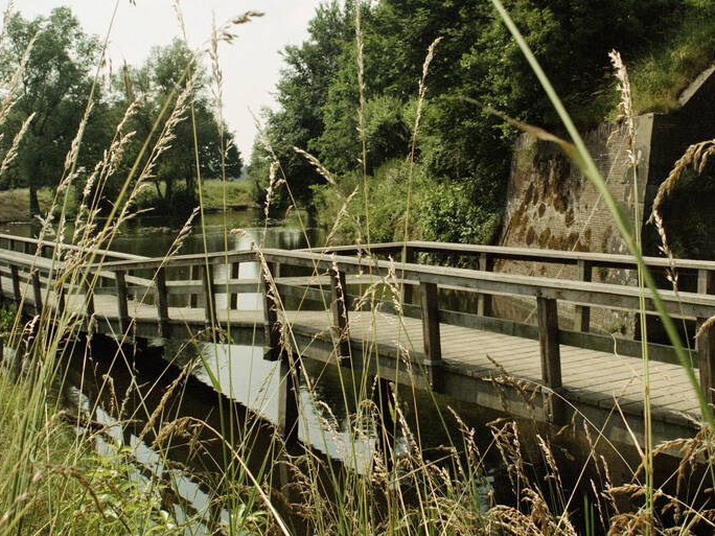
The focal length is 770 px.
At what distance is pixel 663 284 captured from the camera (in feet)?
28.0

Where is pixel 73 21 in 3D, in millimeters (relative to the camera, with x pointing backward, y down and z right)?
(-36218, -11418, -13115)

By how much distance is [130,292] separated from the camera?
908 cm

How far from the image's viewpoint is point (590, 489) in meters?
5.62

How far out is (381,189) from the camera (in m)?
21.3

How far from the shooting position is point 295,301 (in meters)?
9.44

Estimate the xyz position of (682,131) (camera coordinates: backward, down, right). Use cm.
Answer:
(-1036, -185, 439)

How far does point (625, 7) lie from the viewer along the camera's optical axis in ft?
40.5

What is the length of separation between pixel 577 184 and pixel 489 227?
289 cm

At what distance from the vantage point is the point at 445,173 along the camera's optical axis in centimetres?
1587

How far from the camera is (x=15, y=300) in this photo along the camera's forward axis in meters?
10.9

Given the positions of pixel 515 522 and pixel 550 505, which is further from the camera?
pixel 550 505

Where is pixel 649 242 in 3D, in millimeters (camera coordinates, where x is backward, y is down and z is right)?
(-10310, -337, 3933)

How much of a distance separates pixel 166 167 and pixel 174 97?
37.5 metres

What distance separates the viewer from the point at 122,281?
8314mm

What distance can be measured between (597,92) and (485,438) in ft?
22.9

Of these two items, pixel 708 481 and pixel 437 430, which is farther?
pixel 437 430

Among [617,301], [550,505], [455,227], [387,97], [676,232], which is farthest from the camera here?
[387,97]

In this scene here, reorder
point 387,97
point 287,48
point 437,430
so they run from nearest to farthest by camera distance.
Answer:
point 437,430
point 387,97
point 287,48

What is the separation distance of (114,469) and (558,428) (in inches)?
103

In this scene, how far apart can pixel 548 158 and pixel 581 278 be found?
6224 mm

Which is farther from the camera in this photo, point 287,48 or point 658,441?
point 287,48

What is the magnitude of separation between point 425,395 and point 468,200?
7.88 m
